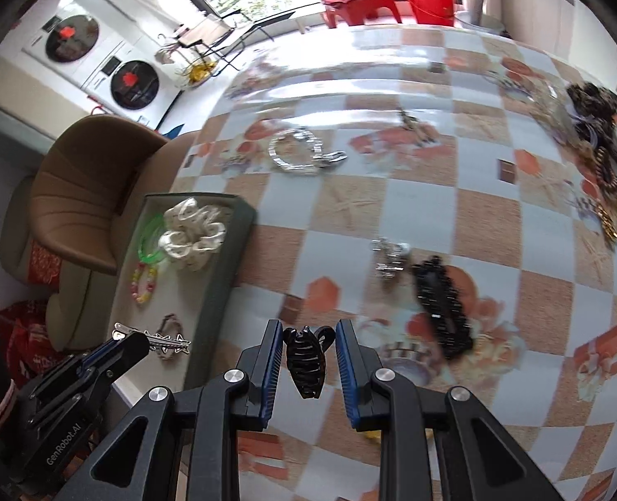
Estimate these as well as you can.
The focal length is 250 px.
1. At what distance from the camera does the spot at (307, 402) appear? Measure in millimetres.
190
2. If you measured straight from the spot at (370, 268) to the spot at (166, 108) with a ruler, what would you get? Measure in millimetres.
2494
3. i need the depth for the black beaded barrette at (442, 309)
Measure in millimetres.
168
